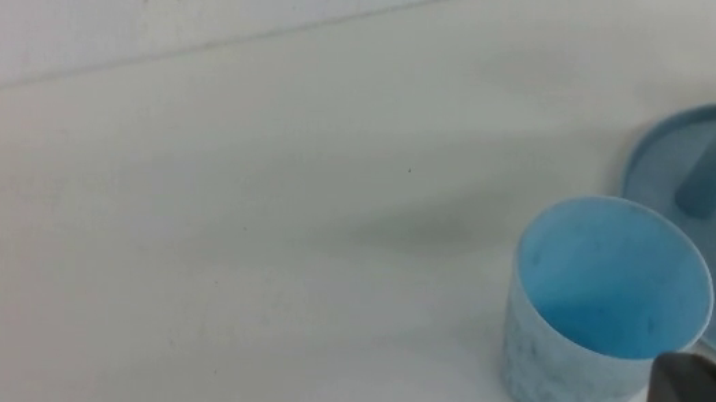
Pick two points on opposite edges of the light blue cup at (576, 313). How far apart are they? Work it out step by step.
True size ≈ 10.8 cm
Opposite edges: (502, 378), (676, 227)
Size in the image = √((676 - 502)² + (378 - 227)²) = 230 px
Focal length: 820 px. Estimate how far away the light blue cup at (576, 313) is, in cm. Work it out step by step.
Distance from the camera = focal length × true size / size in the image = 820 × 10.8 / 230 = 38.5 cm
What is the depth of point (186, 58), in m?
0.548
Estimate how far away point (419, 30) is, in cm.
58.0
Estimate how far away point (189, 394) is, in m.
0.393
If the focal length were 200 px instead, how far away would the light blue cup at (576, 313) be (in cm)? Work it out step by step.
Distance from the camera = focal length × true size / size in the image = 200 × 10.8 / 230 = 9.4 cm
